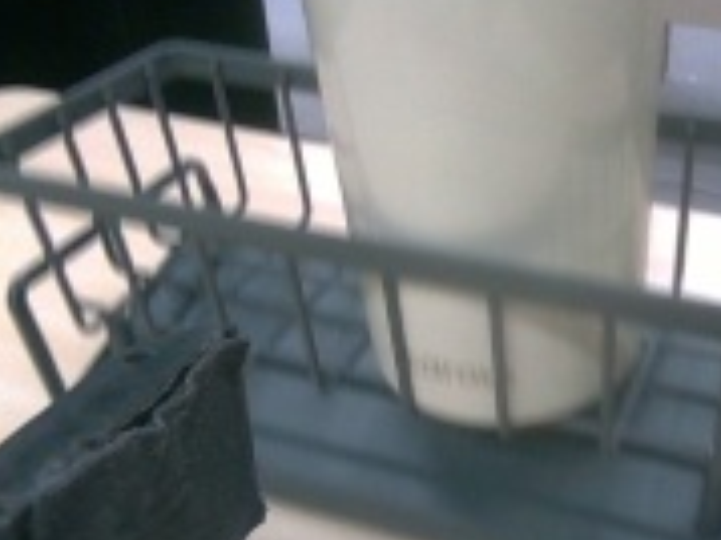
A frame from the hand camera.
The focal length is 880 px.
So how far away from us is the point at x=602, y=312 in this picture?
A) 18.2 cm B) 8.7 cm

A)

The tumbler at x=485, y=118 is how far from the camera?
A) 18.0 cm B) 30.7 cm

A)

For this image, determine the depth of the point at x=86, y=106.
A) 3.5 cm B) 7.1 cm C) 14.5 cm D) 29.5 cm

D)

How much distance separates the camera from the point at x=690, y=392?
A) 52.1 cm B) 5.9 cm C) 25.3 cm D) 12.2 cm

C)

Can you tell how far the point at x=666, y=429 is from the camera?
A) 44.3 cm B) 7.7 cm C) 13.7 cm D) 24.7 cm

D)

